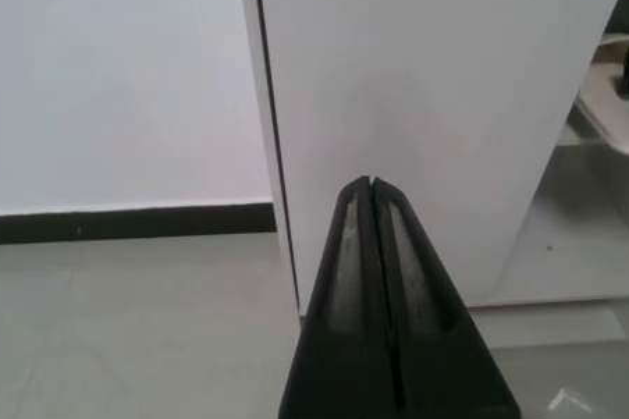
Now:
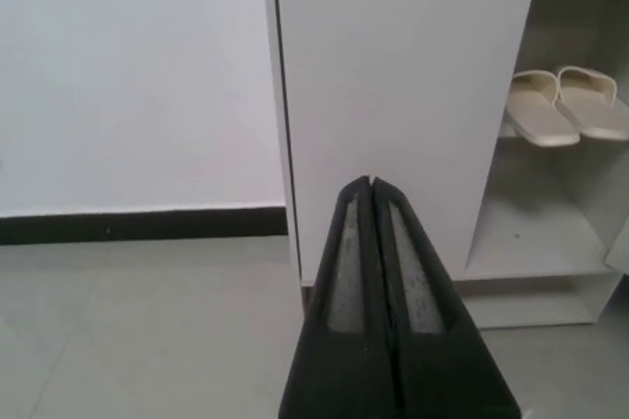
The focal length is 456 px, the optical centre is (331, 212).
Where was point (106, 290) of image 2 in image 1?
[78, 302]
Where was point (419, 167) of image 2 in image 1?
[447, 194]
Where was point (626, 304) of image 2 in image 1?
out of view
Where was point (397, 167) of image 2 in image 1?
[418, 195]
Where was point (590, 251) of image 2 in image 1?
out of view
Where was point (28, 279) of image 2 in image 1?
out of view
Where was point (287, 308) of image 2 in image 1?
[283, 324]
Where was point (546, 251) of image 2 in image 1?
[586, 270]
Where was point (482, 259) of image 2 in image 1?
[511, 281]
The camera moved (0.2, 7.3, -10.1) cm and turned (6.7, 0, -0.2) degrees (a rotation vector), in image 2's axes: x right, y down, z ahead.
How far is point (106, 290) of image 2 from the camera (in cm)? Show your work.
Match in image 1: (78, 302)
Lens distortion: small
Corrected for the turn = (78, 302) rotated by (-6.7, 0, 0.2) degrees = (70, 358)
Shift in y = 358 - 290 = 68 px
Pixels from centre = 358 - 212 = 146 px
Depth = (focal length * move down - pixels from centre * move ahead) / shift = (456 * 7.3 - 146 * (-10.1)) / 68 = (3328.8 - (-1474.6)) / 68 = 4803.4 / 68 = 70.6 cm
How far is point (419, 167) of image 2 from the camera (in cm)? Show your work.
Match in image 1: (447, 194)
Lens distortion: small
Corrected for the turn = (447, 194) rotated by (-6.7, 0, 0.2) degrees = (447, 248)
Shift in y = 248 - 167 = 81 px
Pixels from centre = 248 - 212 = 36 px
Depth = (focal length * move down - pixels from centre * move ahead) / shift = (456 * 7.3 - 36 * (-10.1)) / 81 = (3328.8 - (-363.6)) / 81 = 3692.4 / 81 = 45.6 cm
